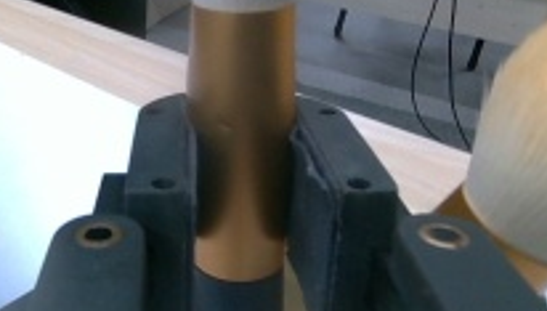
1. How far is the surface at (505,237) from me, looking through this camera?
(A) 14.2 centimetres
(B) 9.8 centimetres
B
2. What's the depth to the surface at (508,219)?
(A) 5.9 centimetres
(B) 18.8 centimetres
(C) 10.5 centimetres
C
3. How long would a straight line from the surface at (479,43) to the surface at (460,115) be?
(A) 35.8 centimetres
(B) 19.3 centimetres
B
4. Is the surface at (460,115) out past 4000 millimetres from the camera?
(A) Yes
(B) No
B
